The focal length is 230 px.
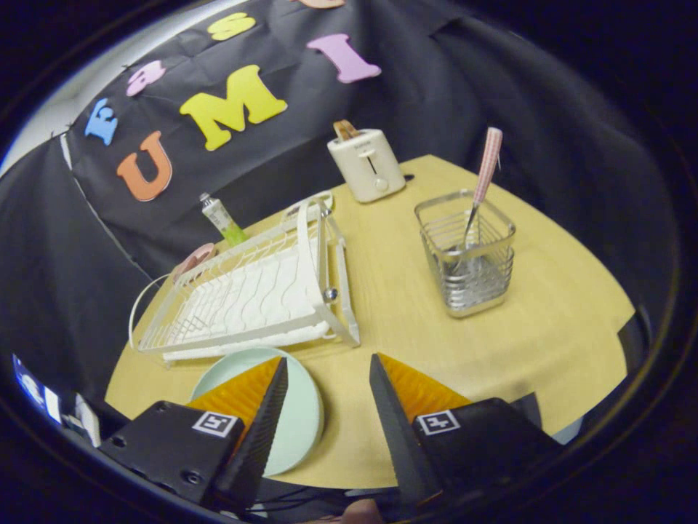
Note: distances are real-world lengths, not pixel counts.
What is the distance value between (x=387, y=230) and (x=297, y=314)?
22.5 centimetres

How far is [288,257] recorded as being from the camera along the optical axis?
17.53 inches

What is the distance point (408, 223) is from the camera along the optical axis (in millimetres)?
394

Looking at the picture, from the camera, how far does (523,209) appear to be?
0.287 m

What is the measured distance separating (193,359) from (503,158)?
1139 millimetres

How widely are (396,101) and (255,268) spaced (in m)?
0.776

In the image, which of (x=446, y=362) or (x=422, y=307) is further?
(x=422, y=307)

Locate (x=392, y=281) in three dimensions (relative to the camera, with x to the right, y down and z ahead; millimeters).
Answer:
(54, 27, 290)

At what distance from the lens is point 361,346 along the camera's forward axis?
0.223m

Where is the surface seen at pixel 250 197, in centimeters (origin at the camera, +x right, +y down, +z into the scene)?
(-36.3, -27.9, 79.0)

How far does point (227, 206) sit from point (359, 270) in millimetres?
711

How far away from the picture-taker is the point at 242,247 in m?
0.449

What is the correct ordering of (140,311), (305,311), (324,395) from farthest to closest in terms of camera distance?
(140,311) → (305,311) → (324,395)

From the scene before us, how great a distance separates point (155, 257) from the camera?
0.843 meters

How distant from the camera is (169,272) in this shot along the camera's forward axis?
2.954 feet

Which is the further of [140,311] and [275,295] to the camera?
[140,311]

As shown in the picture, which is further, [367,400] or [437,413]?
[367,400]

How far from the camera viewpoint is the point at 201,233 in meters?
0.834

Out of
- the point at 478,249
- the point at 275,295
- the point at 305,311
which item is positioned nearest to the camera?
the point at 478,249

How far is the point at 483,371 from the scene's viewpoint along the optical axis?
0.148 m

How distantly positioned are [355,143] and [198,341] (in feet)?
1.585

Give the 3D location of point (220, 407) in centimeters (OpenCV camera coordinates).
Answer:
(-5.4, 7.3, 7.1)

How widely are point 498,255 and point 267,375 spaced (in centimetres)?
19.8
